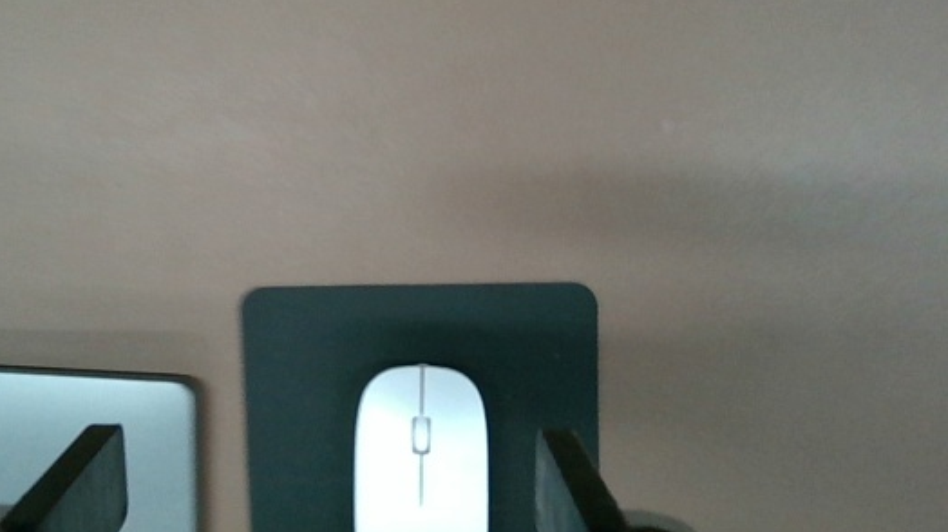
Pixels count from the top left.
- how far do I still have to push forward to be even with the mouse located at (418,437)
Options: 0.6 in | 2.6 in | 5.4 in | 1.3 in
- 5.4 in
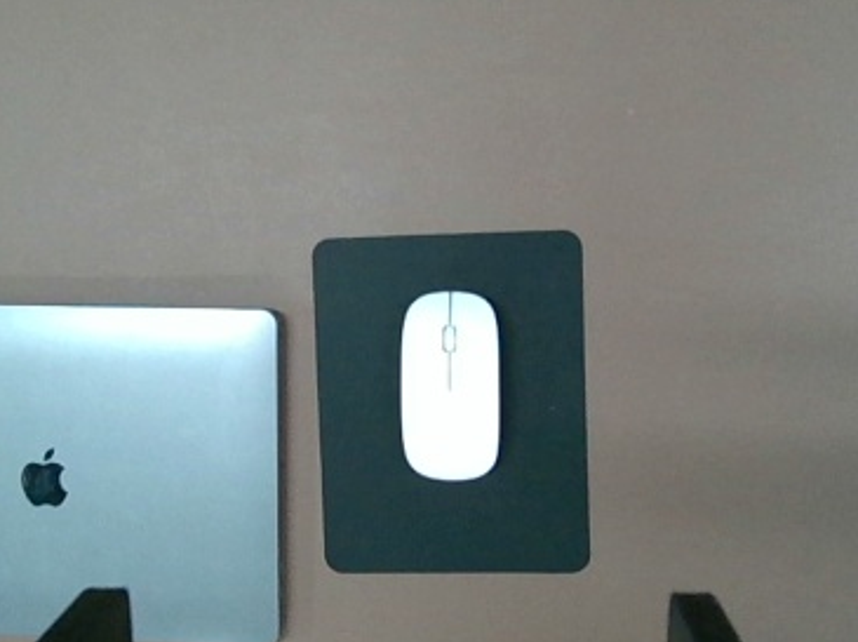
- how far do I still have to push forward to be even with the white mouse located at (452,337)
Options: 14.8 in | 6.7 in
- 14.8 in
